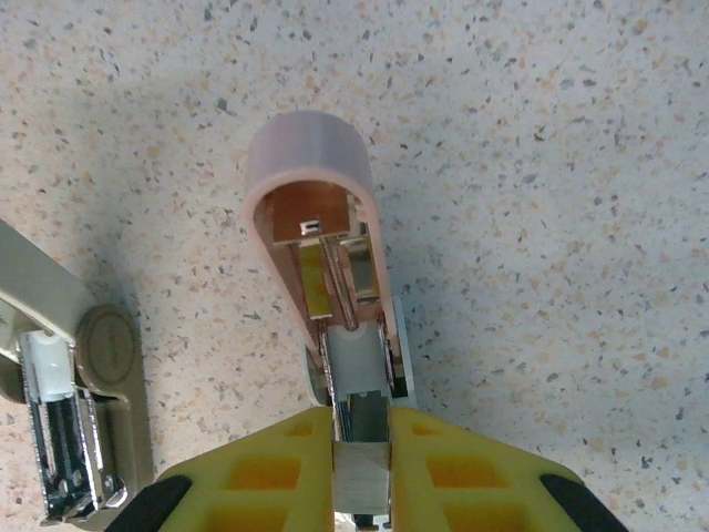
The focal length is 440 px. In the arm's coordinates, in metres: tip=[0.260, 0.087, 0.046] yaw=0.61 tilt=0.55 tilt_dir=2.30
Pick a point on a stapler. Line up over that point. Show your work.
Stapler: pixel (70, 349)
Going straight down, the gripper lands at: (366, 417)
Gap right in the image: about -0.078 m
Gap up in the image: about 0.016 m
Image right, in the arm's axes = (cos(yaw), sin(yaw)) = (cos(0.61), sin(0.61)) = (0.820, 0.573)
Image up, in the arm's axes = (-sin(yaw), cos(yaw)) = (-0.573, 0.820)
Move = gap right * image right + gap up * image up = -0.078 * (0.820, 0.573) + 0.016 * (-0.573, 0.820) = (-0.073, -0.032) m
Target = tip + move = (0.260, 0.087) + (-0.073, -0.032) = (0.187, 0.055) m
Length of the move = sqrt((-0.073)^2 + (-0.032)^2) = 0.080 m
Lined up to begin with (within 0.02 m)? 0.080 >= 0.02, so no
